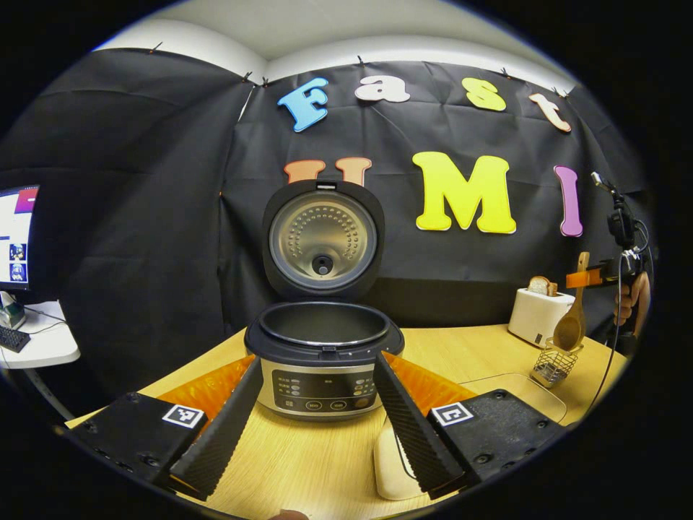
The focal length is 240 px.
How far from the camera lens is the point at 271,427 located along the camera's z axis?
203mm

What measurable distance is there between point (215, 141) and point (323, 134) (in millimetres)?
445

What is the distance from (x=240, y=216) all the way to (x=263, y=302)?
360 mm

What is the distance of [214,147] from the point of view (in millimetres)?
706

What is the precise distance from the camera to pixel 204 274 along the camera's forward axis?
704 millimetres

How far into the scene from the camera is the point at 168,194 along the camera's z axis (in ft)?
1.903

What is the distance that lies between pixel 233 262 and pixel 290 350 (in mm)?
660

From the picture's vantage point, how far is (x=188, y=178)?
63.6 cm

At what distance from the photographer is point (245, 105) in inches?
31.10

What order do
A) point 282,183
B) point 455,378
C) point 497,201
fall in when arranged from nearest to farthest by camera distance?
1. point 455,378
2. point 497,201
3. point 282,183

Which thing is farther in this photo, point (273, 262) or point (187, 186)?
point (187, 186)

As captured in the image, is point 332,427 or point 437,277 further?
point 437,277

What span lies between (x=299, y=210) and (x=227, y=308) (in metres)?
0.619

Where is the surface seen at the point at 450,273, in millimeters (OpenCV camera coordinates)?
(311, 44, 630)

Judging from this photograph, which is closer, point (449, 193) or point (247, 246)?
point (449, 193)

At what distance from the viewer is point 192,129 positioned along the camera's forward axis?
1.987 feet

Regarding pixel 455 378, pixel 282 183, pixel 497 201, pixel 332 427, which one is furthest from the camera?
pixel 282 183

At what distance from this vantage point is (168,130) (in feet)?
1.708

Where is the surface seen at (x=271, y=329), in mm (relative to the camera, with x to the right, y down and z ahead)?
(-88, 94, 249)

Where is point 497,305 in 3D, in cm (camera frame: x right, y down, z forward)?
(49.4, 16.1, 61.5)

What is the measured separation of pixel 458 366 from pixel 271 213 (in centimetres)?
49.9

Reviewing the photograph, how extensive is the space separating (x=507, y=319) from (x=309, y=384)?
0.731 meters

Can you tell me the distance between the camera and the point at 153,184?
526 mm
